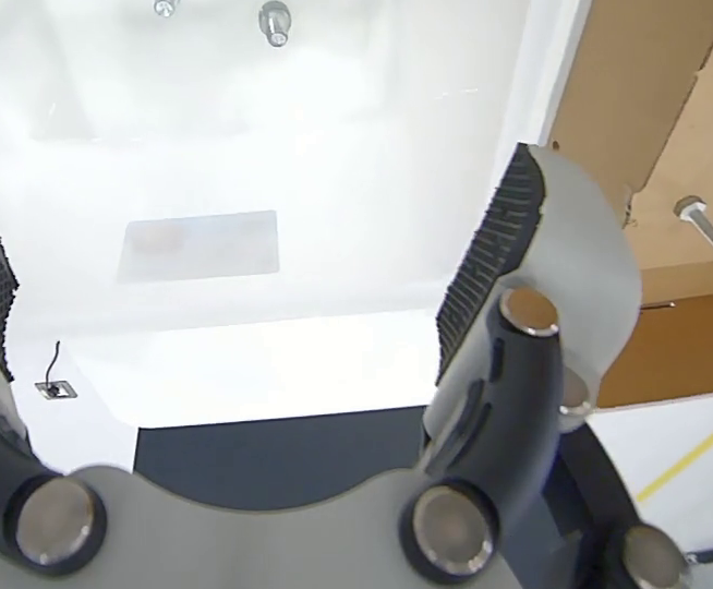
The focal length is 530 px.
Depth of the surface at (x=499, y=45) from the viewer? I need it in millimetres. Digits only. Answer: 217
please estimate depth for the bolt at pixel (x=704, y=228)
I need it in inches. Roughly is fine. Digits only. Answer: 12
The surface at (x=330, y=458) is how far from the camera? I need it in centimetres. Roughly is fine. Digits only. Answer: 51
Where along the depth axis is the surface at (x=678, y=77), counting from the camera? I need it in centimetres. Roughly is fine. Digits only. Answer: 17
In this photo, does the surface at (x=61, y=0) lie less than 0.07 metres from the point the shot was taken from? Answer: No
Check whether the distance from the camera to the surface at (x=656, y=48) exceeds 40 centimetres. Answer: No
